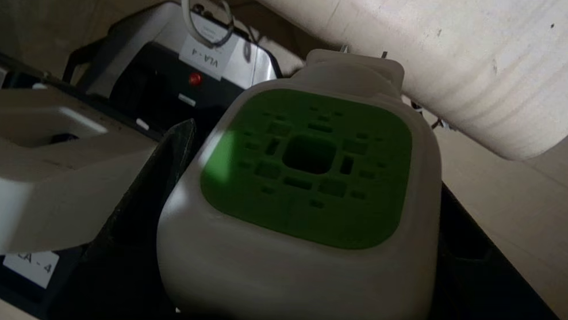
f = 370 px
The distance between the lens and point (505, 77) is 24.9 centimetres.
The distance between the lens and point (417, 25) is 24.5 centimetres.
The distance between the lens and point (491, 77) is 25.0 centimetres.
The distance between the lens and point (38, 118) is 35.1 centimetres.
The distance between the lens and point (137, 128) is 42.6 centimetres.
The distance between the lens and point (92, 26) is 97.5 centimetres.
